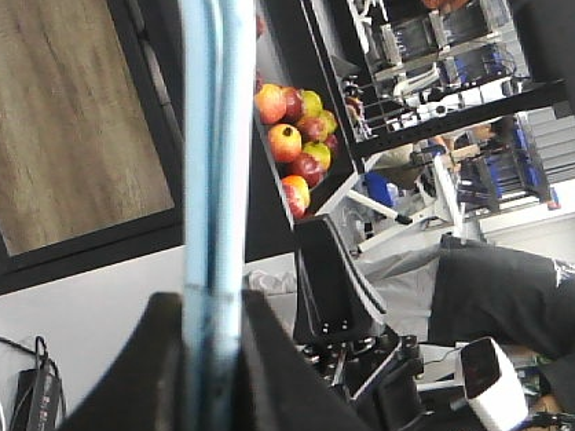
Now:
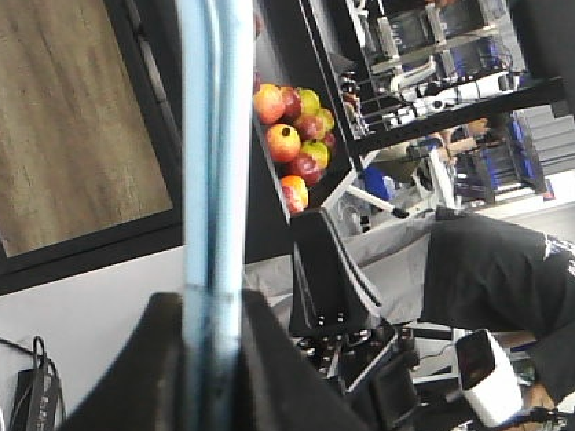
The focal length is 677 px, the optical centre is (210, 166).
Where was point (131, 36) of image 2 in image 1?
[134, 38]
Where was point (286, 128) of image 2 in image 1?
[288, 128]
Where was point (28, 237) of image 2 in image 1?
[30, 236]
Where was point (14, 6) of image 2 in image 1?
[17, 5]
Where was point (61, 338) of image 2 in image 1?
[62, 338]
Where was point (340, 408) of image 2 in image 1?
on the gripper
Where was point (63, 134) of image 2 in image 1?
[66, 133]
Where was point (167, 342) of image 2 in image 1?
on the gripper
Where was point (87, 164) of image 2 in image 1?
[89, 163]
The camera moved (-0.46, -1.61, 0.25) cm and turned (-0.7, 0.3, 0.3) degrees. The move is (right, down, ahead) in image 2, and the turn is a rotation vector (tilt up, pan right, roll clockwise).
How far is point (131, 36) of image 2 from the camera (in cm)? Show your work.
Match in image 1: (134, 38)
Lens distortion: small
With the camera's turn undone = (134, 38) rotated by (0.7, -0.3, -0.3) degrees = (130, 30)
Parallax in y = 30 - 36 = -6 px, too small to triangulate
Depth by eye ≈ 122.6 cm
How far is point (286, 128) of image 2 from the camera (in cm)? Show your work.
Match in image 1: (288, 128)
Lens distortion: small
With the camera's turn undone = (288, 128) rotated by (0.7, -0.3, -0.3) degrees = (284, 119)
Parallax in y = 119 - 128 = -9 px, too small to triangulate
Depth by eye ≈ 131.9 cm
